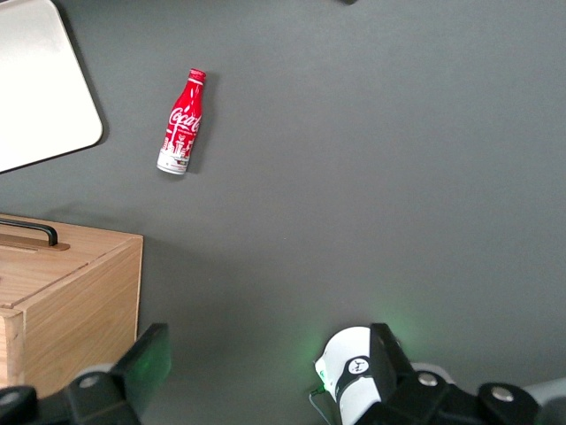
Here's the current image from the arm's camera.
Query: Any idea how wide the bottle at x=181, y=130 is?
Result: 0.051 meters
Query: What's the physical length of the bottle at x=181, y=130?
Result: 0.185 meters
